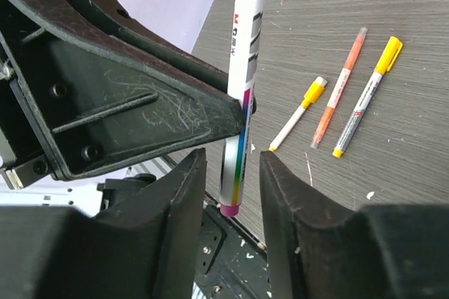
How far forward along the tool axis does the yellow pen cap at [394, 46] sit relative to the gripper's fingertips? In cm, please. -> 18.8 centimetres
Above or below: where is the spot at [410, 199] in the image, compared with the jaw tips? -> Below
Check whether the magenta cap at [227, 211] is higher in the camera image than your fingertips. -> No
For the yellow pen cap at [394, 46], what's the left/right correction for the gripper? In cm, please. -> Right 16.7 centimetres
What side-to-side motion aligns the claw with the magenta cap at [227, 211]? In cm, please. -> Left 0.2 centimetres
